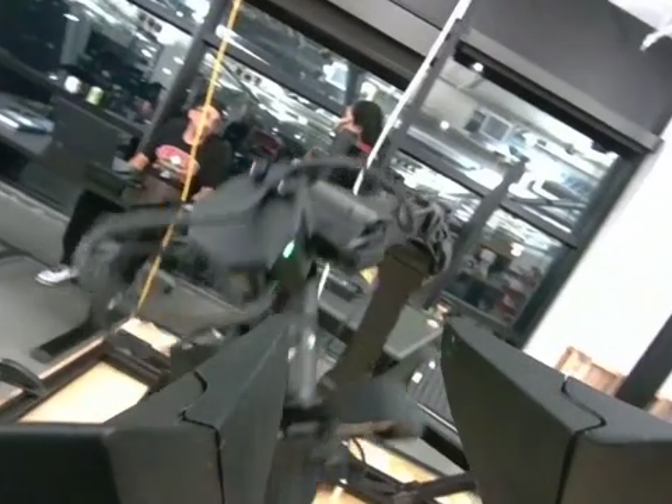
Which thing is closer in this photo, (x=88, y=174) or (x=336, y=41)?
(x=88, y=174)

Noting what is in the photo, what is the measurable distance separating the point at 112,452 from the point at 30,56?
419.4cm

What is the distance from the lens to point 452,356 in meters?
0.097

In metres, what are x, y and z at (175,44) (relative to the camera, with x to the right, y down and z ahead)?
(-1.188, -1.536, 3.300)

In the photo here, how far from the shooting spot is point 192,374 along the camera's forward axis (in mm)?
72

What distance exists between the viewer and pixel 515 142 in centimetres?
356.6

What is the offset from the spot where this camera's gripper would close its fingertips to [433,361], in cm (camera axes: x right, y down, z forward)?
(27.1, 29.5, 119.5)

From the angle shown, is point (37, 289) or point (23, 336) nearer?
point (23, 336)

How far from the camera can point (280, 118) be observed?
11.229 ft

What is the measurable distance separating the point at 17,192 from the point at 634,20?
4.693 m

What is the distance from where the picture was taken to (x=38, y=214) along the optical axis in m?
3.256

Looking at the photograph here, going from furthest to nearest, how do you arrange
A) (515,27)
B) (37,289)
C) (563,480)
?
(515,27) → (37,289) → (563,480)

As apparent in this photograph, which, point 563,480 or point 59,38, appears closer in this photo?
point 563,480

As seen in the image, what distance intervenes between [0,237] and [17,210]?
566 millimetres

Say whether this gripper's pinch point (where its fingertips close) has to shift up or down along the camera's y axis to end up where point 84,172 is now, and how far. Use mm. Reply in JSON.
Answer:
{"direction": "up", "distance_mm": 350}

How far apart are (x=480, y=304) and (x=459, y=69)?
182.9 cm

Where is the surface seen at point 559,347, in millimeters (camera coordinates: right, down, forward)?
(1665, 718, 3421)

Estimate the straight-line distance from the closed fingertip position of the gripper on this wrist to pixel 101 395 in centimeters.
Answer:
63.7

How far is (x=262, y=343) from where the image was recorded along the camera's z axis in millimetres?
87

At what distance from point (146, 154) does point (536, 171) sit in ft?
9.514

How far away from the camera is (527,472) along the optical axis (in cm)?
6.9

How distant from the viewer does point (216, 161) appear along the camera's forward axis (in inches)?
117.28

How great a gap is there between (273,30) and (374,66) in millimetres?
784

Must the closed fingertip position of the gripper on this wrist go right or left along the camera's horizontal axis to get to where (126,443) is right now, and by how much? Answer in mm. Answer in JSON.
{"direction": "left", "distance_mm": 23}

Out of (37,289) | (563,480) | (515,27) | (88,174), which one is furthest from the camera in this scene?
(515,27)

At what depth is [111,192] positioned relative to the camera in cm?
182.2

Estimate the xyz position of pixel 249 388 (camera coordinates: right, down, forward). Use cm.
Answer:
(-1.3, 2.1, 7.0)
